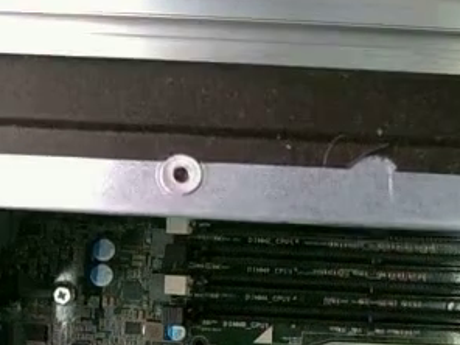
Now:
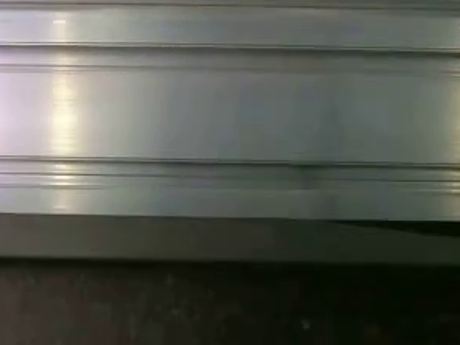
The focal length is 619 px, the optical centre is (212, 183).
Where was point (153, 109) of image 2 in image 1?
hidden
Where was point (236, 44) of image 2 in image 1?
[343, 21]
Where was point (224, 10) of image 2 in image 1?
out of view
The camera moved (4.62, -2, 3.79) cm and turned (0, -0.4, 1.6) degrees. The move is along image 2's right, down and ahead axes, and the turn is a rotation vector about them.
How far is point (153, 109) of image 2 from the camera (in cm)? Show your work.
Match in image 1: hidden, so can't triangulate
Depth by eye ~ 23.4 cm
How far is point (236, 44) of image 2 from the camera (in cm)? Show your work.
Match in image 1: (343, 21)
Lens distortion: small
Without the rotation = (343, 21) rotated by (0, 0.4, -1.6) degrees = (343, 17)
Disparity in x = 343 - 236 = 107 px
Pixels from centre = 343 - 212 = 131 px
Depth = (focal length * move right - pixels from centre * move ahead) / disparity = (619 * 4.62 - 131 * 3.79) / 107 = (2859.78 - 496.49) / 107 = 2363.29 / 107 = 22.1 cm
